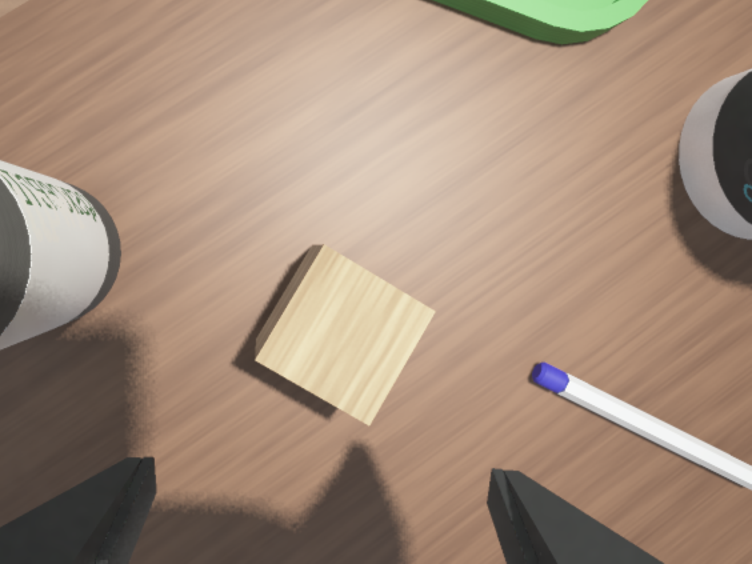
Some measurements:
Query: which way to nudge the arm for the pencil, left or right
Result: Right
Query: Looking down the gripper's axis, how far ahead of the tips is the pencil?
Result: 2.8 inches
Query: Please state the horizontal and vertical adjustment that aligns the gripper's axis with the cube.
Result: 0.2 inches to the right, 0.3 inches up
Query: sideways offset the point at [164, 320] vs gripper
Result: 1.9 inches to the left
